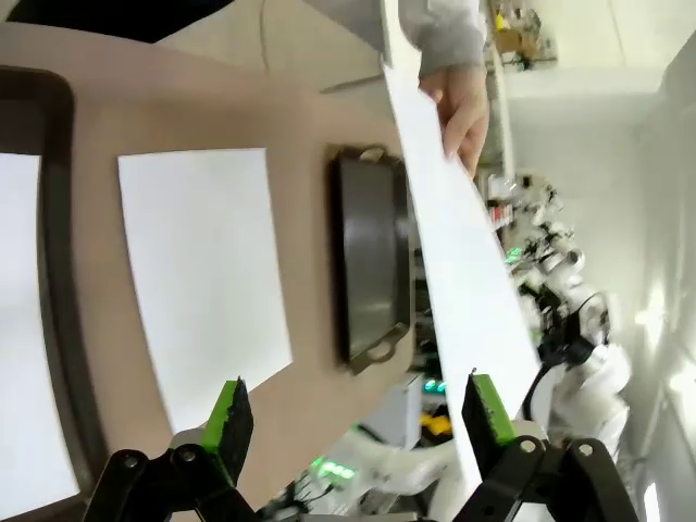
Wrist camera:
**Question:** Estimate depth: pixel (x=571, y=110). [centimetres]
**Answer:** Roughly 415.9 centimetres from the viewpoint.

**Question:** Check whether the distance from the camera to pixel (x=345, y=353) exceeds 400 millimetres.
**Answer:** yes

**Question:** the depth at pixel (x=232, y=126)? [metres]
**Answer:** The camera is 0.433 metres from pixel (x=232, y=126).

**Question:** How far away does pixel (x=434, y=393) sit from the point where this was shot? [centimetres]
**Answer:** The depth is 267.5 centimetres.

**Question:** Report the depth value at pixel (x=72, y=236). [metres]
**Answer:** It's roughly 0.254 metres from the lens.

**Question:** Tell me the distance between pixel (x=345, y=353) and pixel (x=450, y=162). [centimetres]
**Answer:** They're about 44.0 centimetres apart.

